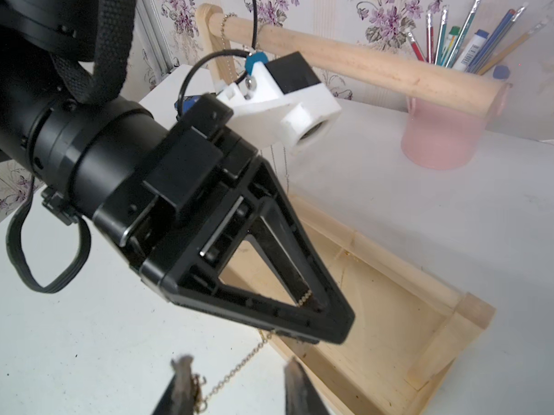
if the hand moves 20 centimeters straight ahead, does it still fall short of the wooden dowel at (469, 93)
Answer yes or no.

No.

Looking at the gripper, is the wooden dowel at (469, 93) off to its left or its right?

Confirmed: right.

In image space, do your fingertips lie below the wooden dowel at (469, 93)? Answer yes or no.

Yes.

